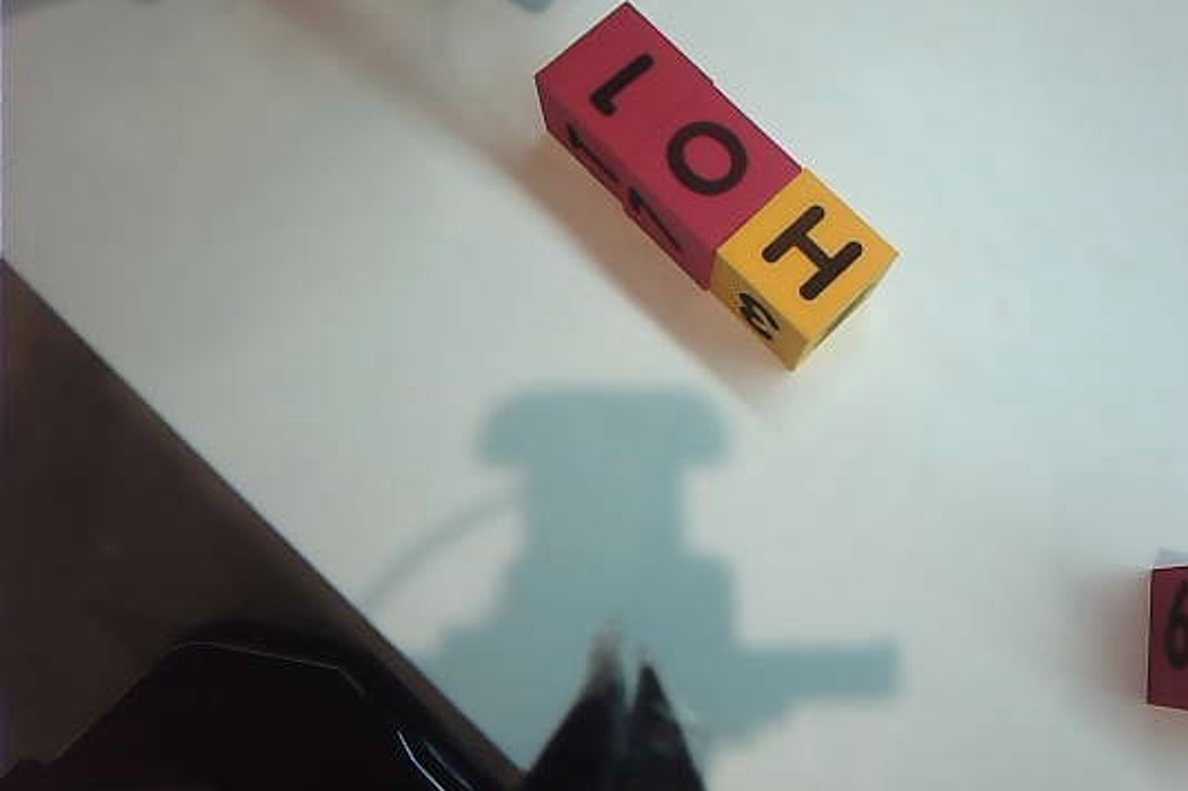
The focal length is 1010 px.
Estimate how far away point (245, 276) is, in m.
0.413
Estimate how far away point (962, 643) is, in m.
0.389
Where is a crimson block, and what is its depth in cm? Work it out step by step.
Position in the image: (618, 81)
Edge pixels: (571, 47), (654, 130)
Apparent size = √((654 − 571)² + (130 − 47)²) = 117 px
Actual size ≈ 4.6 cm
Depth = focal length × actual size ÷ apparent size = 1010 × 4.6 ÷ 117 = 39.7 cm
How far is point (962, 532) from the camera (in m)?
0.401
